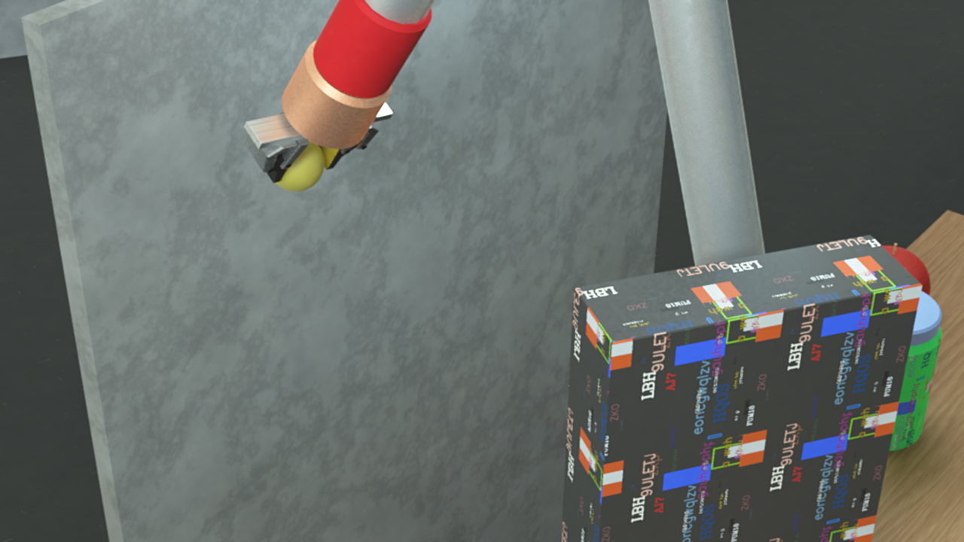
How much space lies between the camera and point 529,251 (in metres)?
1.63

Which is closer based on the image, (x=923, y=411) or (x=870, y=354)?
(x=870, y=354)

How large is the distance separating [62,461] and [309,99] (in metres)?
1.64

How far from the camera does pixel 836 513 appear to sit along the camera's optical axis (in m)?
0.98

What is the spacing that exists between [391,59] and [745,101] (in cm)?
272.9

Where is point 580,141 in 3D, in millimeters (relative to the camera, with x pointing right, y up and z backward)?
(105, 139, -1631)

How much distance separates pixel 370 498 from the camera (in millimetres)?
1545

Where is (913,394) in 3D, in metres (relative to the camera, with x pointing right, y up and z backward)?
(0.343, -0.098, -1.210)

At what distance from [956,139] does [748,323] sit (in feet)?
8.98

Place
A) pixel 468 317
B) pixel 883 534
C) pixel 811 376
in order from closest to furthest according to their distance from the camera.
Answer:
pixel 811 376
pixel 883 534
pixel 468 317

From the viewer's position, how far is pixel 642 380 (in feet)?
2.84

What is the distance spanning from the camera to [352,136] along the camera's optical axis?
1000 millimetres

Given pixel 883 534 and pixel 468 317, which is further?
pixel 468 317

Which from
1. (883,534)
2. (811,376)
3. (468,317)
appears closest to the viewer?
(811,376)

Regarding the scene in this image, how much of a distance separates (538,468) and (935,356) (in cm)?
70.4

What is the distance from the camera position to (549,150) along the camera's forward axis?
5.207 ft

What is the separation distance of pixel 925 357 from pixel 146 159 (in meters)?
0.62

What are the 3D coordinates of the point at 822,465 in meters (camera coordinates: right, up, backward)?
(0.213, -0.122, -0.951)

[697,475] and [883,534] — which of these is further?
[883,534]

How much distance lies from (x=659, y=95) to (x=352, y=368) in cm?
53.1

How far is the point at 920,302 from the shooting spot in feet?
3.98

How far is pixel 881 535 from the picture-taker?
1163mm

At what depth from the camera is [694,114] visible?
946 mm
